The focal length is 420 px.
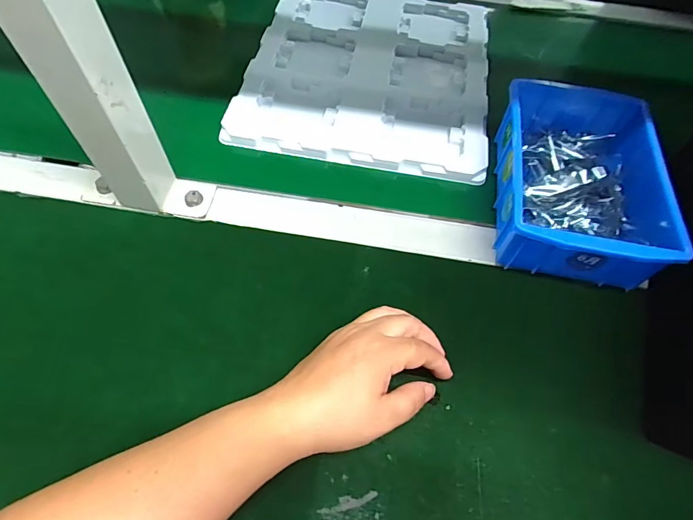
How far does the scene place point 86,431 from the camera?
11.22 inches

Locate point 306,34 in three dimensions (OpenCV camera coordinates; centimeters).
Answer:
(-5.2, -29.1, 54.1)

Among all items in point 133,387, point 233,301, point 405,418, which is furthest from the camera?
point 233,301

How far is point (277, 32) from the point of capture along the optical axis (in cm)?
53.0

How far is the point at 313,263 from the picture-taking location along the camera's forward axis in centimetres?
36.4

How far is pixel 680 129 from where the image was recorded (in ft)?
1.77

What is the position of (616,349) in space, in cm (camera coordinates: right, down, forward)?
(23.5, 7.8, 36.2)

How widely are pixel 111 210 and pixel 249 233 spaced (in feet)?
0.42

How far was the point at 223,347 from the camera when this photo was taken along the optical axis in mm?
323

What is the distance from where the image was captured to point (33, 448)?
27.8 cm

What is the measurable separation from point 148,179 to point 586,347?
419mm

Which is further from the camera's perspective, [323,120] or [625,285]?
[323,120]

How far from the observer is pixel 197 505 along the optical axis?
217 mm

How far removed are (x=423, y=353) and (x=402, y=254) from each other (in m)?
0.12

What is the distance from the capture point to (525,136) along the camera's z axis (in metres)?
0.44

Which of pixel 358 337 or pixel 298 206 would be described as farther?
pixel 298 206

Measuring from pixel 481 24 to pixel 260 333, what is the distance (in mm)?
505

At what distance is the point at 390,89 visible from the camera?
0.49 meters

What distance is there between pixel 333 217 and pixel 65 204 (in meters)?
0.25

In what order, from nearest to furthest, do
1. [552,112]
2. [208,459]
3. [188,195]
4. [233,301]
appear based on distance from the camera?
[208,459] < [233,301] < [188,195] < [552,112]

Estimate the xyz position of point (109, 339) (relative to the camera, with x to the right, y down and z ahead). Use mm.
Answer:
(-183, 62, 322)

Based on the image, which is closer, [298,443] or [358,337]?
[298,443]

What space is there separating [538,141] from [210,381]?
394mm
